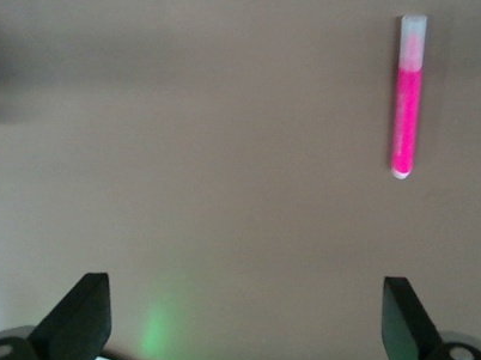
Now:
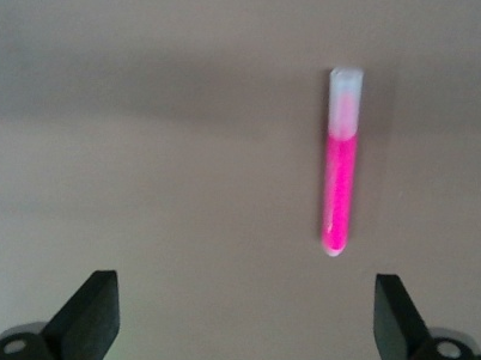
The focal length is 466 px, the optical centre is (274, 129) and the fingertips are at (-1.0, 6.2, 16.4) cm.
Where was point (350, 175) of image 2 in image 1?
[416, 105]
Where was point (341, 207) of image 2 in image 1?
[409, 134]
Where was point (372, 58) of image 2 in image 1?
[433, 5]
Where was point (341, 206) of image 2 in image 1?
[409, 133]
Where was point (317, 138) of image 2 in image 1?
[389, 75]
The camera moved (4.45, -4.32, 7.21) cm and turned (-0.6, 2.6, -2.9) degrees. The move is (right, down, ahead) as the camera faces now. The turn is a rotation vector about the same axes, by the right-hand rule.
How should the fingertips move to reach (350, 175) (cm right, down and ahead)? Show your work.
Same point in image 1: (416, 105)
Lens distortion: small
Without the rotation = (416, 105) rotated by (0.6, -2.6, 2.9) degrees = (394, 107)
Parallax in y = 107 - 175 = -68 px
Pixels from centre = 107 - 129 = -22 px
Depth = (focal length * move down - pixels from centre * move ahead) / parallax = (466 * (-4.32) - (-22) * 7.21) / (-68) = (-2013.12 - (-158.62)) / (-68) = -1854.5 / (-68) = 27.3 cm
Right of the camera = (x - centre x) * depth / focal length = (350 - 274) * 27.3 / 466 = 4.5 cm
Down from the camera = (y - centre y) * depth / focal length = (175 - 129) * 27.3 / 466 = 2.7 cm
Offset = (right, down, depth) - fingertips = (4.5, 2.7, 27.3) - (-1.0, 6.2, 16.4) = (5.5, -3.5, 10.9) cm
Between the fingers? no
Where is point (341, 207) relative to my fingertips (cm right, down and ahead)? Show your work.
Same point in image 1: (409, 134)
Lens distortion: small
Without the rotation = (409, 134) rotated by (0.6, -2.6, 2.9) degrees = (386, 135)
Parallax in y = 135 - 207 = -72 px
Pixels from centre = 135 - 129 = 6 px
Depth = (focal length * move down - pixels from centre * move ahead) / parallax = (466 * (-4.32) - 6 * 7.21) / (-72) = (-2013.12 - 43.26) / (-72) = -2056.38 / (-72) = 28.6 cm
Right of the camera = (x - centre x) * depth / focal length = (341 - 274) * 28.6 / 466 = 4.1 cm
Down from the camera = (y - centre y) * depth / focal length = (207 - 129) * 28.6 / 466 = 4.8 cm
Offset = (right, down, depth) - fingertips = (4.1, 4.8, 28.6) - (-1.0, 6.2, 16.4) = (5.1, -1.4, 12.2) cm
Between the fingers? no
